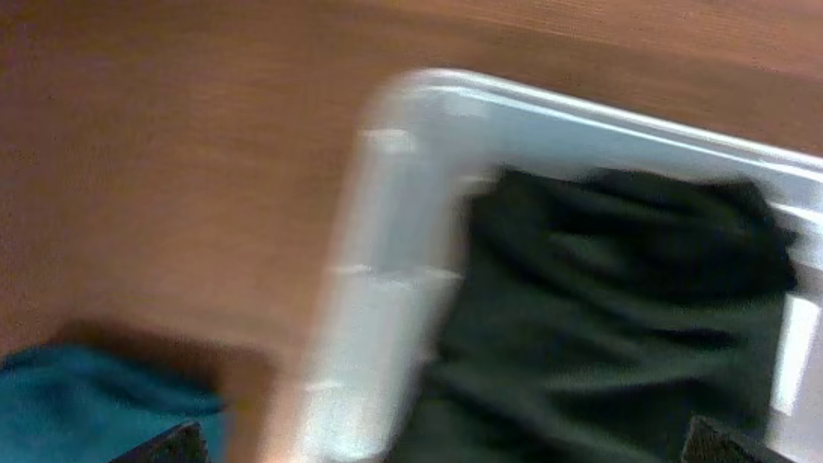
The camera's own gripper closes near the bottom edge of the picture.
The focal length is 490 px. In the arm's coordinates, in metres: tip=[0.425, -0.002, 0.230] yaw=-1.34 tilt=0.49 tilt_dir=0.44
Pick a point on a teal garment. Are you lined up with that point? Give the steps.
Teal garment: at (73, 404)
Where the gripper would land: (482, 344)
Error right in the image ≈ -0.271 m
Error up in the image ≈ -0.050 m
Image right, in the arm's axes = (cos(yaw), sin(yaw)) = (cos(-1.34), sin(-1.34)) = (0.229, -0.973)
Image up, in the arm's axes = (-sin(yaw), cos(yaw)) = (0.973, 0.229)
Move = error right × image right + error up × image up = -0.271 × (0.229, -0.973) + (-0.050) × (0.973, 0.229) = (-0.111, 0.252) m
New position = tip + move = (0.425, -0.002) + (-0.111, 0.252) = (0.314, 0.250) m
Length of the move = √((-0.111)² + 0.252²) = 0.275 m
Lined up (within 0.02 m)? 0.275 ≥ 0.02, so no
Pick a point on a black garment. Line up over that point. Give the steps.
Black garment: at (608, 340)
Where the gripper would land: (482, 344)
Error right in the image ≈ 0.063 m
Error up in the image ≈ 0.004 m
Image right, in the arm's axes = (cos(yaw), sin(yaw)) = (cos(-1.34), sin(-1.34)) = (0.229, -0.973)
Image up, in the arm's axes = (-sin(yaw), cos(yaw)) = (0.973, 0.229)
Move = error right × image right + error up × image up = 0.063 × (0.229, -0.973) + 0.004 × (0.973, 0.229) = (0.018, -0.060) m
New position = tip + move = (0.425, -0.002) + (0.018, -0.060) = (0.443, -0.062) m
Length of the move = √(0.018² + (-0.060)²) = 0.063 m
Lined up to begin with (within 0.02 m)? 0.063 ≥ 0.02, so no
